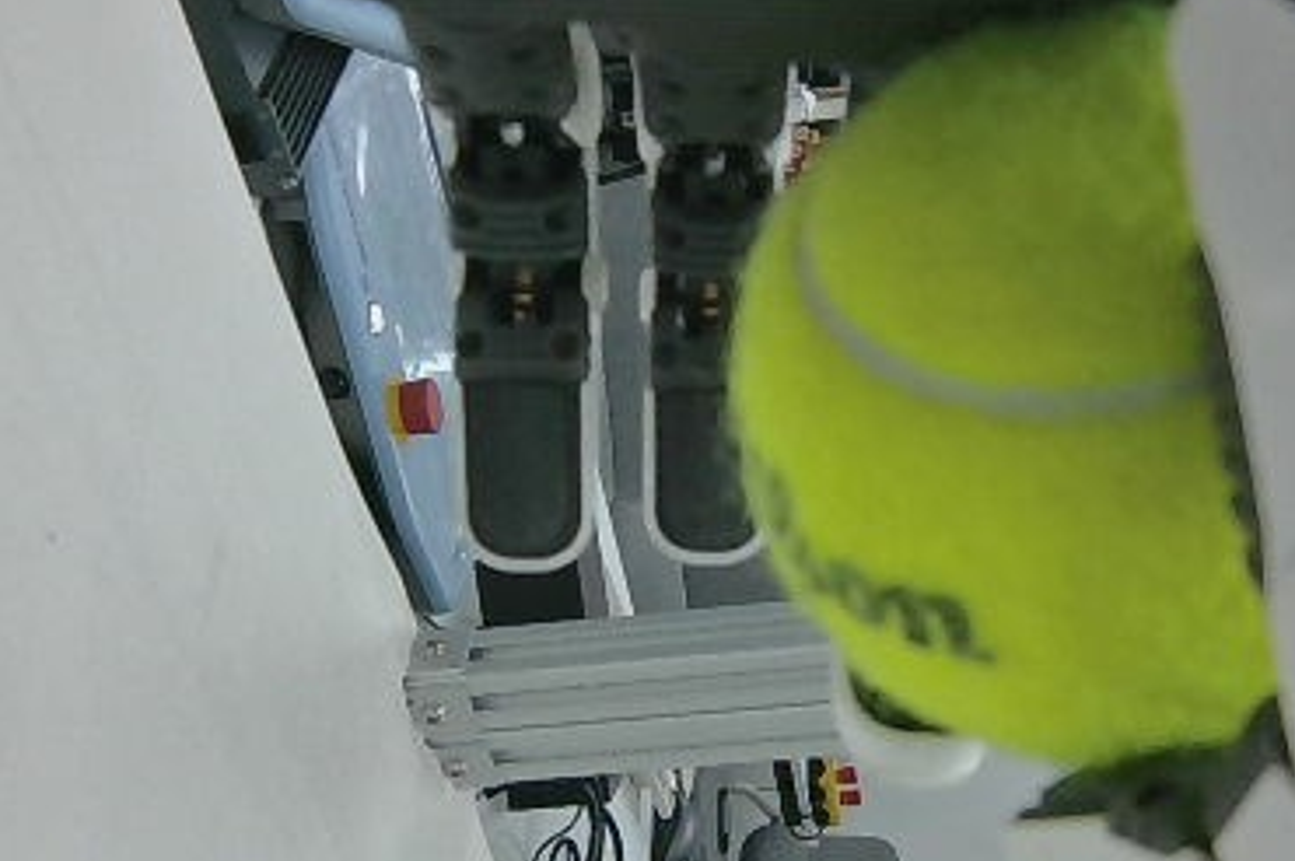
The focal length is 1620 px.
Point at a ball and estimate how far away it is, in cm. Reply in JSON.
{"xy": [1020, 383], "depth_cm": 9.9}
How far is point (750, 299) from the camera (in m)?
0.112
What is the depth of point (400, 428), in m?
0.804
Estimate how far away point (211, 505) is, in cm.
49.0
